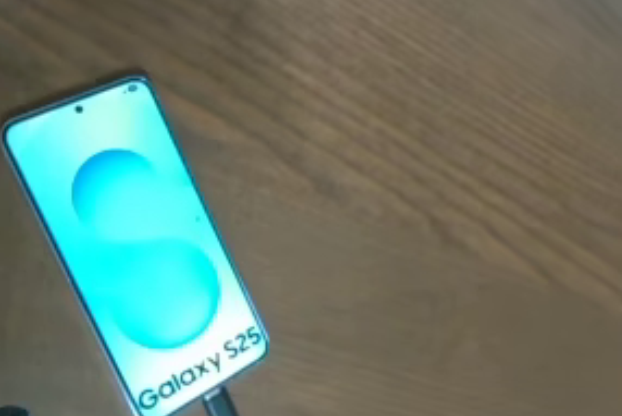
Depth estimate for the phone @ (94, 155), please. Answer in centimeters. Around 30.9 centimeters.
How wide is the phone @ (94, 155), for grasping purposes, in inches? Around 2.6 inches.
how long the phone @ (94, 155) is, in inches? Around 5.7 inches.
